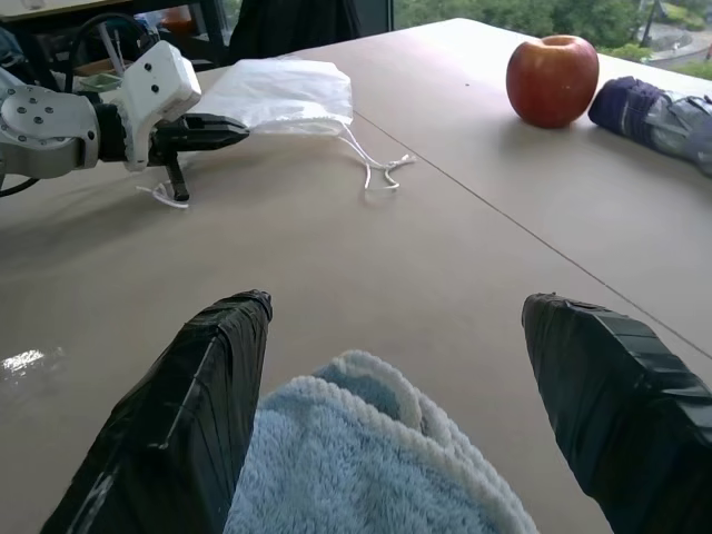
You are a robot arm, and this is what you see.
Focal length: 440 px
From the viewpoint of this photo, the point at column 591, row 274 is 0.28 meters away.
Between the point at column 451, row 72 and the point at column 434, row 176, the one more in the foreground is the point at column 434, row 176.
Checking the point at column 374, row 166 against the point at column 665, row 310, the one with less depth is the point at column 665, row 310.
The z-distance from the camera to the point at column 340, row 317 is 0.27 meters.
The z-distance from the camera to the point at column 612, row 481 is 0.07 meters.
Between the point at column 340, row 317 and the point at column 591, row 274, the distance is 0.17 meters.
